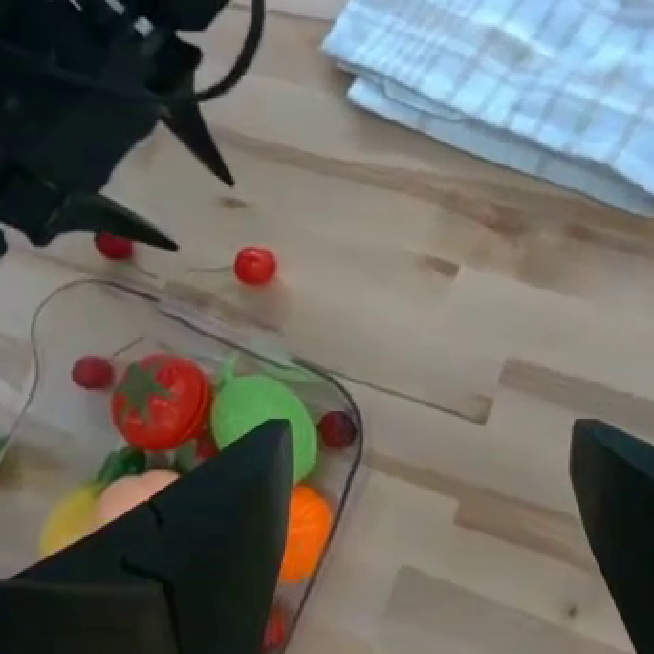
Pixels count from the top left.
With columns numbered from the right edge, is the column shift that would bring the produce-filled tupperware to the centre positive or negative?
Answer:
Negative
To list the produce-filled tupperware after the lime-green fruit at (253, 398) when naming things across the image from one edge to the other, which edge, right or left, do you begin at?
Answer:
Right
